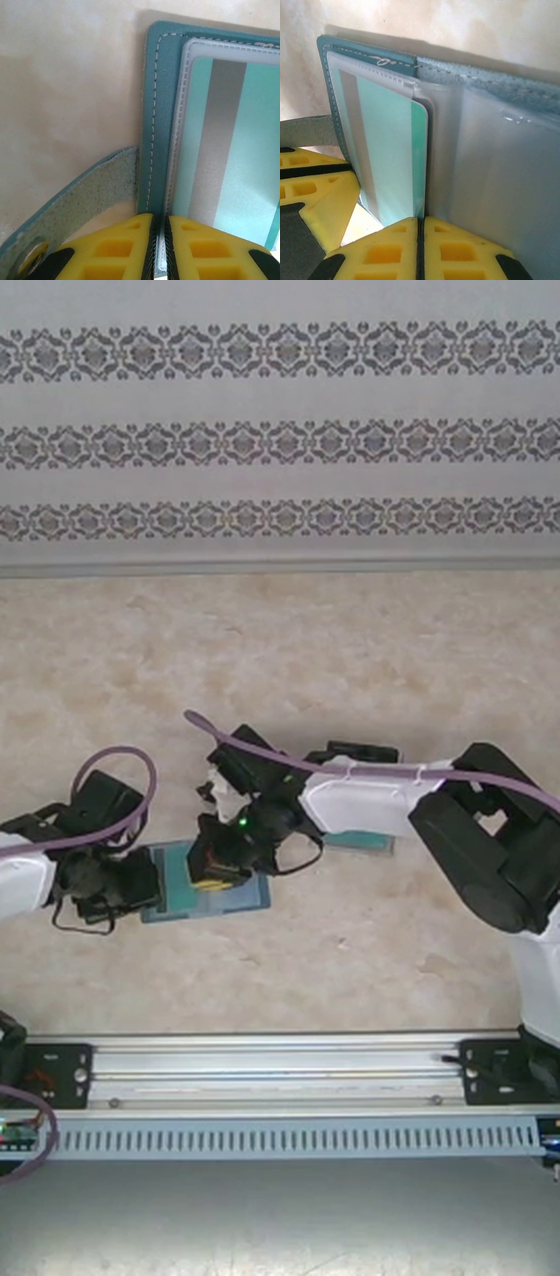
the card holder at column 155, row 116 separation from fingertips: 1.8 in
